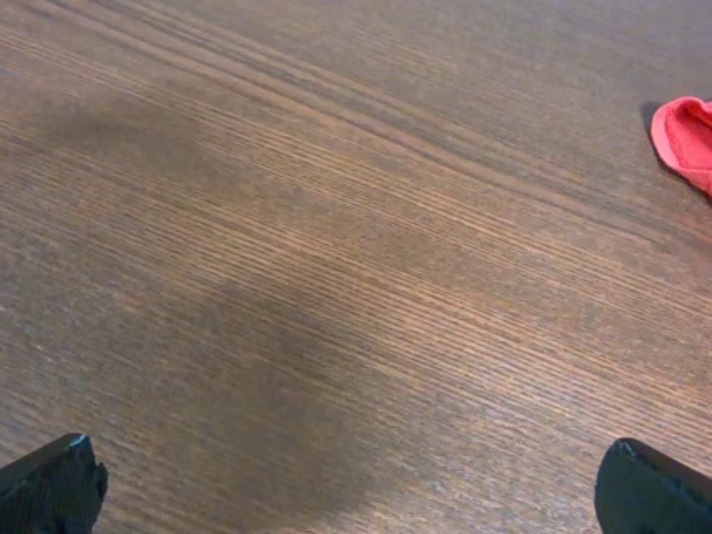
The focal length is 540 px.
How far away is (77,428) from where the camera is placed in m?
0.17

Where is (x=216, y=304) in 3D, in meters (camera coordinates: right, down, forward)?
(-0.051, 0.014, 0.195)

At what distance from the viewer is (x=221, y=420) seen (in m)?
0.18

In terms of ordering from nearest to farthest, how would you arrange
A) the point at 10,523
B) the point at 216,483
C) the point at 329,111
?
the point at 10,523 < the point at 216,483 < the point at 329,111

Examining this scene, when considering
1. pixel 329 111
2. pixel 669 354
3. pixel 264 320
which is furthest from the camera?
pixel 329 111

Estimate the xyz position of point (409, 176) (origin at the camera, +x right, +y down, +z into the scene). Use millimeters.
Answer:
(24, -40, 241)

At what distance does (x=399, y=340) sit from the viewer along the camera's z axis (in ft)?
0.66

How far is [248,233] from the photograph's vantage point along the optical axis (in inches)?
8.36

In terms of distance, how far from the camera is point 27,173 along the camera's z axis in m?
0.21

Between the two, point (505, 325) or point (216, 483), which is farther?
point (505, 325)

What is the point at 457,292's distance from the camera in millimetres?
215

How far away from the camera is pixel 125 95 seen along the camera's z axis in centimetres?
23.7

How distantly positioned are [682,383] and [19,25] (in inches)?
12.94

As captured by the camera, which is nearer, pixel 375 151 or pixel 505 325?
pixel 505 325

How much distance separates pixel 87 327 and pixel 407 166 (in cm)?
14.7

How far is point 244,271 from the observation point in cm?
20.4

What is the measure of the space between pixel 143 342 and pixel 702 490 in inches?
6.44

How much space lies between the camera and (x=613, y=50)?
317 millimetres

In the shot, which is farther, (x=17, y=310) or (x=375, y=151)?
(x=375, y=151)

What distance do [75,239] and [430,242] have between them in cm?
13.8

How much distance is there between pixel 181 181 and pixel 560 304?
16.3 cm

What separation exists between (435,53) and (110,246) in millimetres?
192

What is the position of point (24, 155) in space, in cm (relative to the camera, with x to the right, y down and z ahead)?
(-13.3, -4.5, 21.3)
